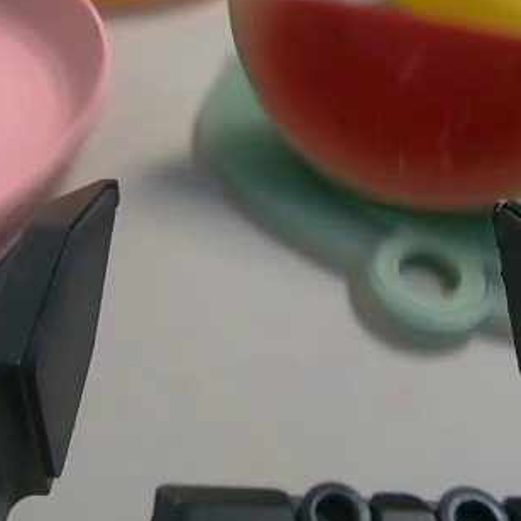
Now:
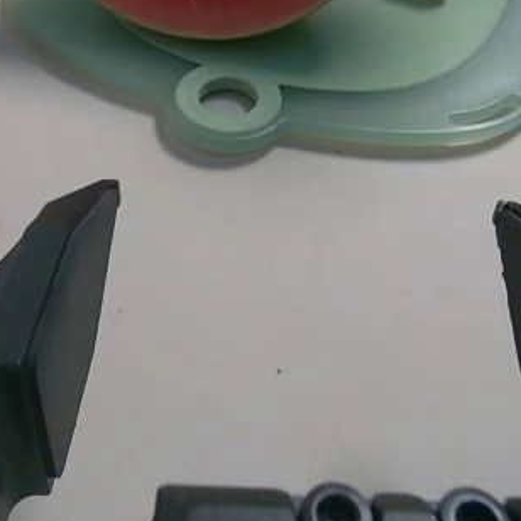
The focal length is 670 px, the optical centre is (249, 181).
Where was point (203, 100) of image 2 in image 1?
[402, 272]
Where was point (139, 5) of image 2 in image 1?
[343, 164]
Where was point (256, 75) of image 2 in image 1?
[461, 253]
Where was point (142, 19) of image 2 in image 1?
[343, 176]
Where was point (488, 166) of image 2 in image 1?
out of view
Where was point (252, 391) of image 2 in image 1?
out of view
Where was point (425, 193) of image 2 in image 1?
out of view
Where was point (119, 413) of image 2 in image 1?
out of view
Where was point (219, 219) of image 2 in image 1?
[414, 412]
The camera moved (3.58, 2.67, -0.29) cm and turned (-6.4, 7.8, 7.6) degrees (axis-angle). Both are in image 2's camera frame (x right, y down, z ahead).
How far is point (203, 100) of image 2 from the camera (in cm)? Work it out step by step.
In image 1: (402, 272)
Lens distortion: small
Corrected for the turn = (402, 272) rotated by (6.4, -7.8, -7.6) degrees = (313, 181)
Disparity in x = 313 - 203 = 110 px
Pixels from centre = 313 - 249 = 64 px
Depth = (focal length × move right - pixels from centre × move ahead) / disparity = (670 × 3.58 - 64 × (-0.29)) / 110 = (2398.6 - (-18.56)) / 110 = 2417.16 / 110 = 22.0 cm
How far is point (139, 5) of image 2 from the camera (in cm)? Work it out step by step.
In image 1: (343, 164)
Lens distortion: small
Corrected for the turn = (343, 164) rotated by (6.4, -7.8, -7.6) degrees = (244, 83)
Disparity in x = 244 - 139 = 105 px
Pixels from centre = 244 - 249 = -5 px
Depth = (focal length × move right - pixels from centre × move ahead) / disparity = (670 × 3.58 - (-5) × (-0.29)) / 105 = (2398.6 - 1.45) / 105 = 2397.15 / 105 = 22.8 cm
